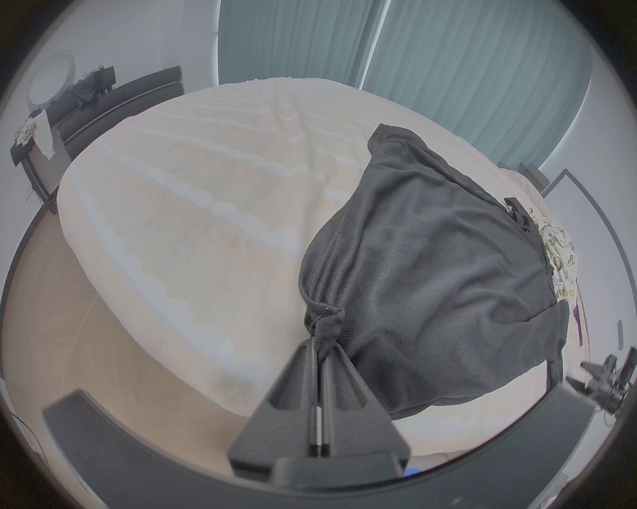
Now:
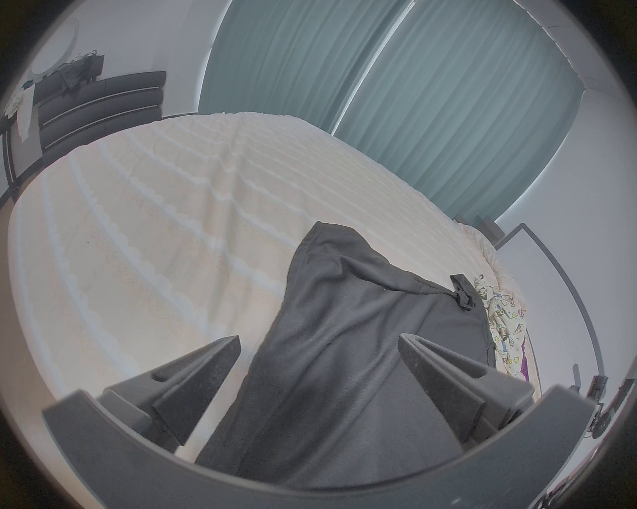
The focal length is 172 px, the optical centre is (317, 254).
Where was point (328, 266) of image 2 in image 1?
[398, 152]
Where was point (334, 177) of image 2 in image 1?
[376, 113]
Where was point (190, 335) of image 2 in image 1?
[294, 181]
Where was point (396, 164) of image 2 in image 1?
[431, 113]
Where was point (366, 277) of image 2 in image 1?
[431, 168]
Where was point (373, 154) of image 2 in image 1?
[405, 105]
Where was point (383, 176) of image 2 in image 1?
[420, 119]
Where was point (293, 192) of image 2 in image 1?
[347, 118]
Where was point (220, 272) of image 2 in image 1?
[309, 150]
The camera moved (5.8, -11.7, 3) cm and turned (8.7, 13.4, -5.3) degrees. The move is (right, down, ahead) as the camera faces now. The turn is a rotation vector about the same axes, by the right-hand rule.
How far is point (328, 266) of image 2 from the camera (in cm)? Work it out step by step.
Match in image 1: (398, 152)
Lens distortion: too large to triangulate
Depth ≈ 22.0 cm
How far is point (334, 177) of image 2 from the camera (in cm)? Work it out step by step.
Match in image 1: (376, 113)
Lens distortion: too large to triangulate
Depth ≈ 48.6 cm
